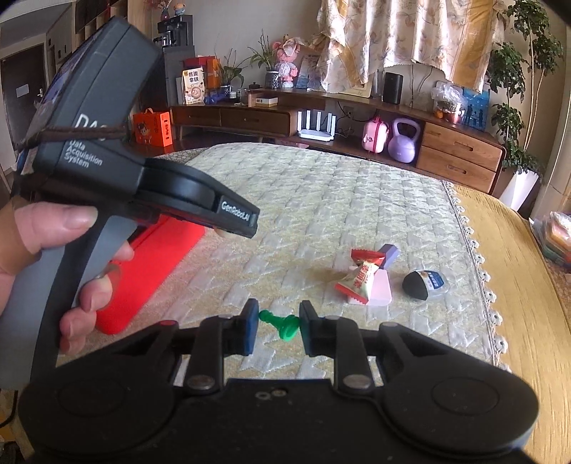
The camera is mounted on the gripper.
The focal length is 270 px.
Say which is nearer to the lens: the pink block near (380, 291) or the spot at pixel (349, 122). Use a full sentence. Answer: Comparing how far the pink block near (380, 291) and the spot at pixel (349, 122) are from the camera, the nearer is the pink block near (380, 291).
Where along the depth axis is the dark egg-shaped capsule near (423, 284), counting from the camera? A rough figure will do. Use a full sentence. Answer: The distance from the camera to the dark egg-shaped capsule near (423, 284) is 239 millimetres.
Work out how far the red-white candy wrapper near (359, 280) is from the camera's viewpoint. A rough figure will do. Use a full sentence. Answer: The scene depth at the red-white candy wrapper near (359, 280) is 232 millimetres.
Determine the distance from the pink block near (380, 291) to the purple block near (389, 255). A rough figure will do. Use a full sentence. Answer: The distance separating the pink block near (380, 291) and the purple block near (389, 255) is roughly 51 millimetres.
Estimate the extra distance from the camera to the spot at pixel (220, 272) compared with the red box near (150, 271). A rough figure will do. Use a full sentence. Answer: How much farther the spot at pixel (220, 272) is than the red box near (150, 271) from the camera: 37 millimetres.
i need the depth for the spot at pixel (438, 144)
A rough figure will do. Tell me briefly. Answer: The depth of the spot at pixel (438, 144) is 1235 millimetres.
